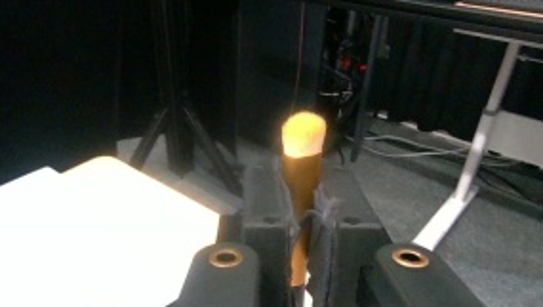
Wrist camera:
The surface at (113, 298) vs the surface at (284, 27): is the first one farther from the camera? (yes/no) No.
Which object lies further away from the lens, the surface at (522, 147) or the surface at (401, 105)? surface at (401, 105)
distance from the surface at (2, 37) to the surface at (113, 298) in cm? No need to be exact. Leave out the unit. 98
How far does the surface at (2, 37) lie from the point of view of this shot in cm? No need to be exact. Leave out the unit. 107
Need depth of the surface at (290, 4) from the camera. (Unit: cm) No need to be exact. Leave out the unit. 132
